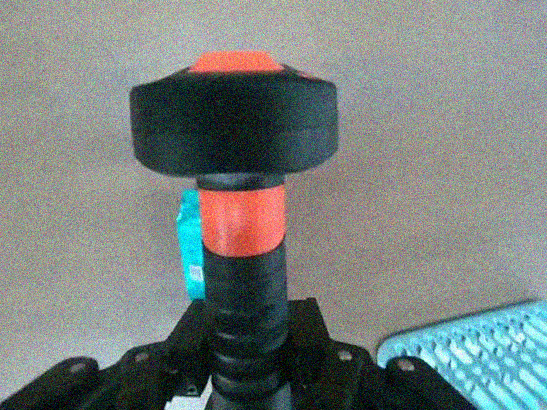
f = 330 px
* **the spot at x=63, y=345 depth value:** 37.2 cm
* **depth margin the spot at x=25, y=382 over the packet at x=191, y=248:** 7.1 cm
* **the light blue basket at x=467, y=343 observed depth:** 39.2 cm
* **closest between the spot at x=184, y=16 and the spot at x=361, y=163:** the spot at x=184, y=16
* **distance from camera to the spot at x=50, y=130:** 29.8 cm
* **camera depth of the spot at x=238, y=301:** 10.0 cm
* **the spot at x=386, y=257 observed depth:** 39.3 cm
